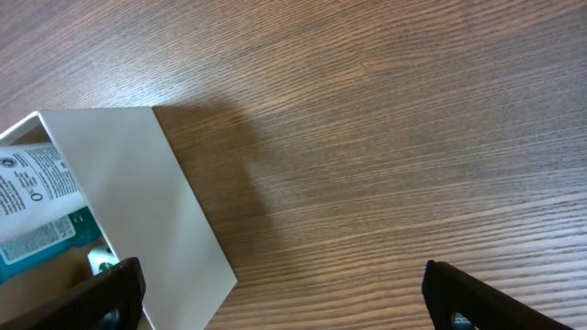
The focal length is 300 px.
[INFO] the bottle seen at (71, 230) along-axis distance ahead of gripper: 14.4 centimeters.
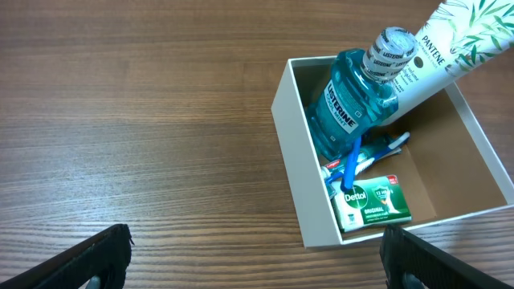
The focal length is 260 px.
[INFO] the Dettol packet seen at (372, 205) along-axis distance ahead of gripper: 16.4 centimeters.
